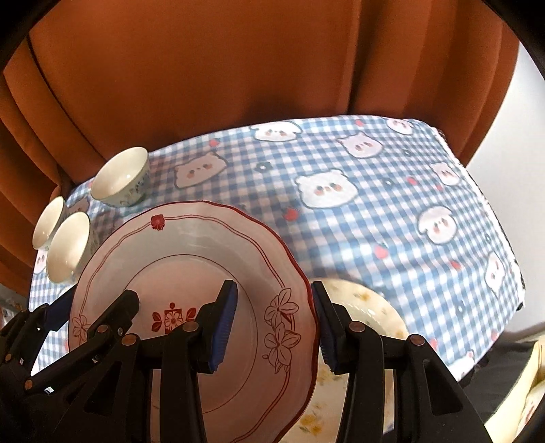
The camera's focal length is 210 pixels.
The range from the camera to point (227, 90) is 33.3 centimetres.
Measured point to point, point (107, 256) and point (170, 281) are 5.7 centimetres apart.
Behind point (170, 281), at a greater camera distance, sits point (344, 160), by 22.5 centimetres.
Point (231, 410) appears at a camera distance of 8.2 centimetres.
